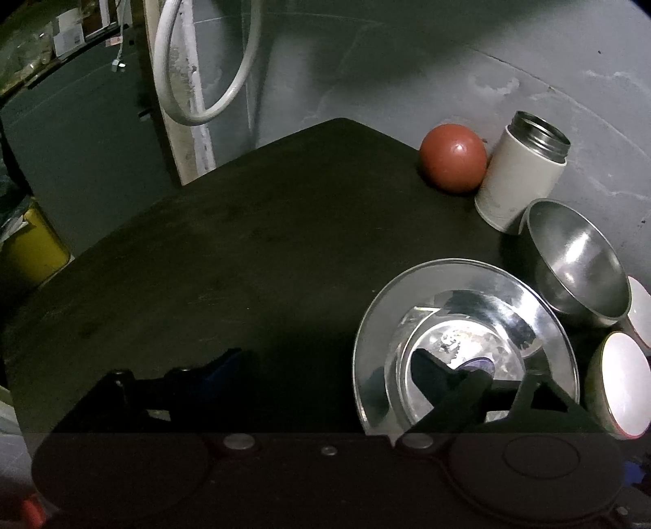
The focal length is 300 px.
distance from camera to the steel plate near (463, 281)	18.8 centimetres
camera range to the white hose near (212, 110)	36.7 centimetres
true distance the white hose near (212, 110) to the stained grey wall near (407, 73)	27.3 centimetres
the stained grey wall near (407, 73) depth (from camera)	27.2 centimetres
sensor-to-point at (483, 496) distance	4.0 centimetres
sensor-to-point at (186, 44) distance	32.9 centimetres
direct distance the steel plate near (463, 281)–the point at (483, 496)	16.5 centimetres
